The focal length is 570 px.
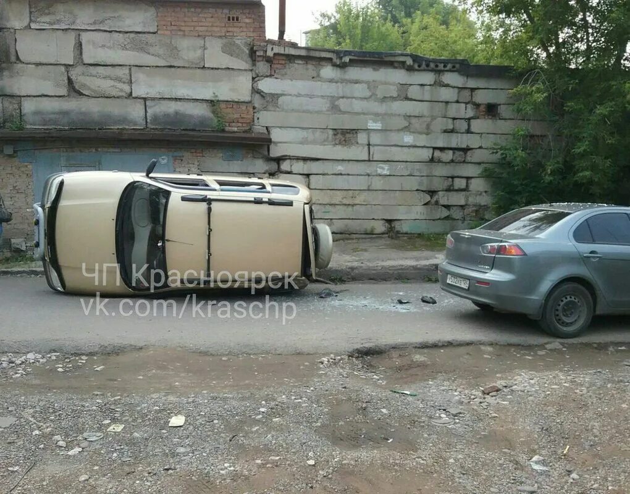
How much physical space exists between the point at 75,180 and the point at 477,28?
11375 mm

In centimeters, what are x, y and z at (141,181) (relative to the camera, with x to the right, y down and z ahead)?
(-226, -85, 746)

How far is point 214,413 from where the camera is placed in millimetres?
4164

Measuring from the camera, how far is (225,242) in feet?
24.6

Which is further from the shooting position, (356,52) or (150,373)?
(356,52)

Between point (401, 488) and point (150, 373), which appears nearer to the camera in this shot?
point (401, 488)

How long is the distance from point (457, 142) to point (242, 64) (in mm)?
4961

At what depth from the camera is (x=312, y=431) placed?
13.0 feet

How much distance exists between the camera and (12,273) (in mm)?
9758

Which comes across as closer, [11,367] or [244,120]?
[11,367]

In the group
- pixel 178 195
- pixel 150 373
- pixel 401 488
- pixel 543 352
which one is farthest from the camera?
pixel 178 195

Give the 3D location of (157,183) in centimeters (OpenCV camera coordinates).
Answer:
(-206, -83, 748)

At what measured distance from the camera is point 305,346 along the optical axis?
5824 millimetres

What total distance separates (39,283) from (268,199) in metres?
4.17

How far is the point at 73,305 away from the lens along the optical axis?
7344mm

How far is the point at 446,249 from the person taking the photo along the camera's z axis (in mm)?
7207

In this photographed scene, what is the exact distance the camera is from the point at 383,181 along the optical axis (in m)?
12.4

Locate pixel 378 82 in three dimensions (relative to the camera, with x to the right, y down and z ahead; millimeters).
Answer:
(1367, -3520, 12227)

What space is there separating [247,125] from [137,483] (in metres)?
9.36

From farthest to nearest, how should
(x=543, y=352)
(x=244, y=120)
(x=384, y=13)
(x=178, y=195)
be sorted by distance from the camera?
1. (x=384, y=13)
2. (x=244, y=120)
3. (x=178, y=195)
4. (x=543, y=352)

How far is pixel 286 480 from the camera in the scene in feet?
11.0

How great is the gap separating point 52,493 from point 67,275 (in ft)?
16.2

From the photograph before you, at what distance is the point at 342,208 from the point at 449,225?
8.24 feet
